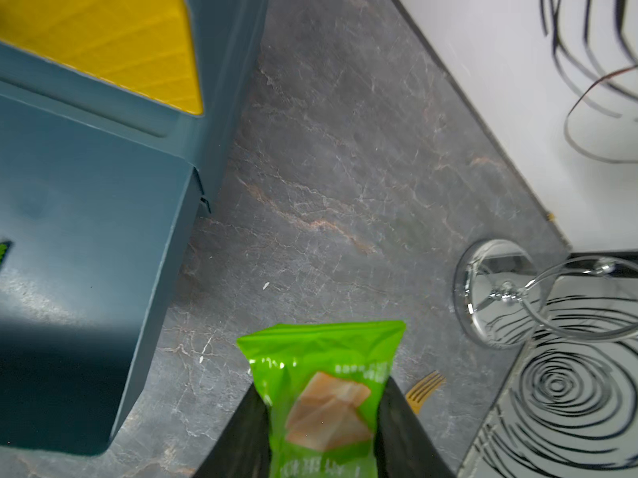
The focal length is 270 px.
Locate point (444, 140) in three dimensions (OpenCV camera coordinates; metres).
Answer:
(0.184, -0.135, 0.387)

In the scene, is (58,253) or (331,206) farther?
(331,206)

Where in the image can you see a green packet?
(320, 355)

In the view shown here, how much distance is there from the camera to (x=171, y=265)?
0.548 ft

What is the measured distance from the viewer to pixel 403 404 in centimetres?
6.9

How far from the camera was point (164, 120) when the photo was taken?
5.07 inches

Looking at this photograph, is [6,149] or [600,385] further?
[600,385]

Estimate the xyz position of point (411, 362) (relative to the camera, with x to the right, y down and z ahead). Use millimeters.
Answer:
(118, 147, 339)

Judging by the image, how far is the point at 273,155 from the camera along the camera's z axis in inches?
12.07

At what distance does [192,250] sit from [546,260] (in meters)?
0.53

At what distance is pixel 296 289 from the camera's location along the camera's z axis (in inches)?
11.87

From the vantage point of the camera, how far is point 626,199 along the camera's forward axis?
384mm

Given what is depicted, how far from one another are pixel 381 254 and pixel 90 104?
29.5 centimetres

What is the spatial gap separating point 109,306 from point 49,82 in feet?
0.43

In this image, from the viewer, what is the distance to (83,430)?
136mm

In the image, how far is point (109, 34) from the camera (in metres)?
0.08

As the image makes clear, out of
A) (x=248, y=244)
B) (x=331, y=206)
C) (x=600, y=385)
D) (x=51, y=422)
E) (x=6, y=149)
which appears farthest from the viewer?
(x=600, y=385)

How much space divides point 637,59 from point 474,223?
230 millimetres
